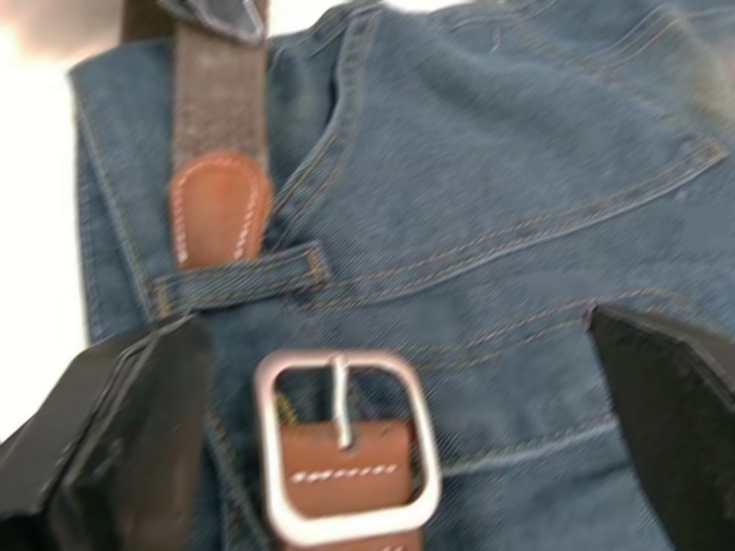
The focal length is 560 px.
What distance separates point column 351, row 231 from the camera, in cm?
19.5
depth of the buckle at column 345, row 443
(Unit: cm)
11.9
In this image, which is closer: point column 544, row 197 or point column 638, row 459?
point column 638, row 459
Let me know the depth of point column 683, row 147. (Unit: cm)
25.8
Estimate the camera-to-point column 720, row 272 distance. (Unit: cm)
21.0
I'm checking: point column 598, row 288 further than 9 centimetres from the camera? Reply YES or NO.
YES
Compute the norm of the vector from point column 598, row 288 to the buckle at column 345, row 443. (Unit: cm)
11.8
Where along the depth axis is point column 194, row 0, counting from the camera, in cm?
19.2
